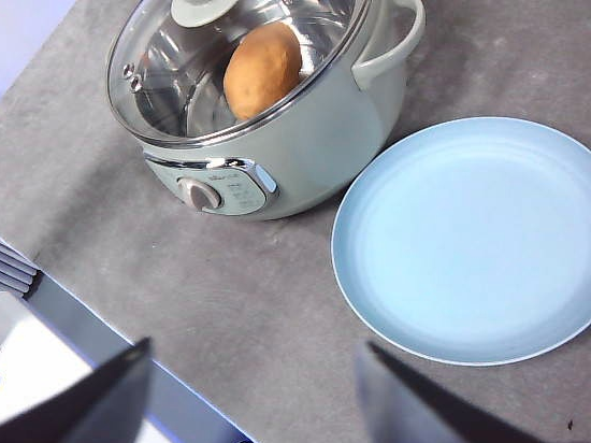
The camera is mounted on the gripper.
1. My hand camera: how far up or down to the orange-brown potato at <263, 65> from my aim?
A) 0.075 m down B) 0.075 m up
B
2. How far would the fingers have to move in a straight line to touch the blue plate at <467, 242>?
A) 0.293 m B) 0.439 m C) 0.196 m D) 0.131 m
A
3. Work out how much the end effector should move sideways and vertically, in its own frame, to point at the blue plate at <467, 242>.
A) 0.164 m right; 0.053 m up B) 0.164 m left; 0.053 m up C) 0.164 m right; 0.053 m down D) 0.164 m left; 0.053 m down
C
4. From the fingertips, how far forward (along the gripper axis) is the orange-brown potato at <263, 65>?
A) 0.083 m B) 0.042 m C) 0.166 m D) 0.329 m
D
